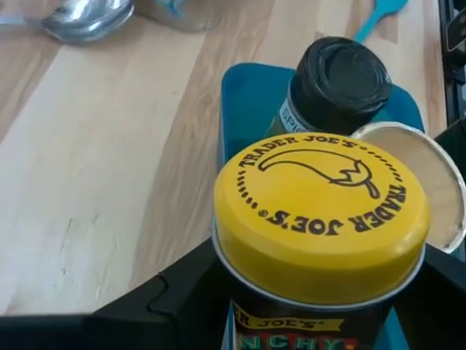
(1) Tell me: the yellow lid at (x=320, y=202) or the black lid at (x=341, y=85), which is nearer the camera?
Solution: the yellow lid
